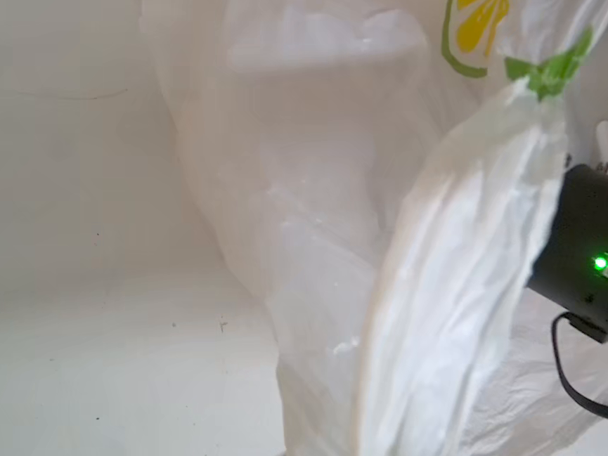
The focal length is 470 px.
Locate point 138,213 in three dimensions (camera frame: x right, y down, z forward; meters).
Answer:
(-0.102, -0.007, 0.331)

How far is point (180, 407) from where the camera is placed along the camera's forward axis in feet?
0.959

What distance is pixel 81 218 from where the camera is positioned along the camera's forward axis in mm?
327

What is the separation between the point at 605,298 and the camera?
0.153 meters

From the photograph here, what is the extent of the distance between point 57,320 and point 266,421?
5.24 inches

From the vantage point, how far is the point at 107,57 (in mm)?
369

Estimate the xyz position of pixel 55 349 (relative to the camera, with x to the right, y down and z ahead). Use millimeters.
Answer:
(-138, 67, 299)

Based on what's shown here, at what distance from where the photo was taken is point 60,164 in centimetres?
33.8

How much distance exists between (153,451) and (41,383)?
71 millimetres

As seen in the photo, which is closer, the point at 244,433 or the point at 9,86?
the point at 244,433

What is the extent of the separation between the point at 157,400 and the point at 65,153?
16.1cm

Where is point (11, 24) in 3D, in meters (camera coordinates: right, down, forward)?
(-0.189, -0.126, 0.370)

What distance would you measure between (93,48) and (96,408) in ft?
0.749

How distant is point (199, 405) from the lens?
293 mm

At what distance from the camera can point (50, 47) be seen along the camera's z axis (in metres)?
0.367

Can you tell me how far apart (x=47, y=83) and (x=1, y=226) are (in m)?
0.096

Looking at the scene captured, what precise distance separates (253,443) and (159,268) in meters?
0.118

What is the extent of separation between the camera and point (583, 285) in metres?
0.159

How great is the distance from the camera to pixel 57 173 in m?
0.336
